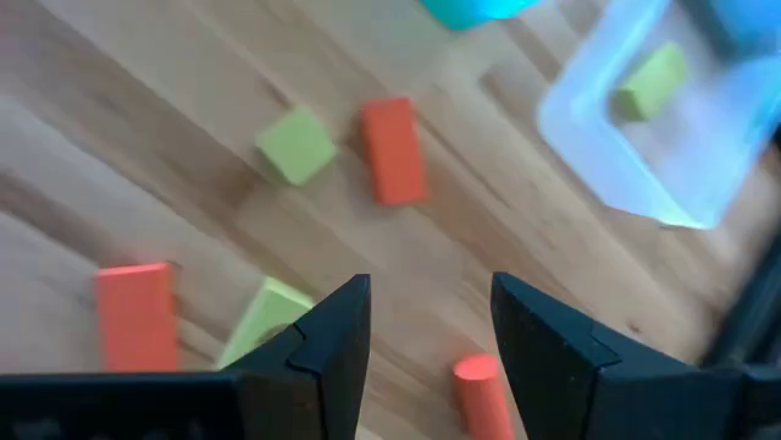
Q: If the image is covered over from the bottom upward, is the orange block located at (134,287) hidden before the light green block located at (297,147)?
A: yes
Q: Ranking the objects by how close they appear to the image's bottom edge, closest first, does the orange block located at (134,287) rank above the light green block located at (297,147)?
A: yes
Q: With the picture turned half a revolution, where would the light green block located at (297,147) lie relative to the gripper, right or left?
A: right
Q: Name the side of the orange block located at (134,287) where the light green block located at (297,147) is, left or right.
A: right
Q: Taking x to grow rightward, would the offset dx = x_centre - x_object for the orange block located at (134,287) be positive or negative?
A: positive
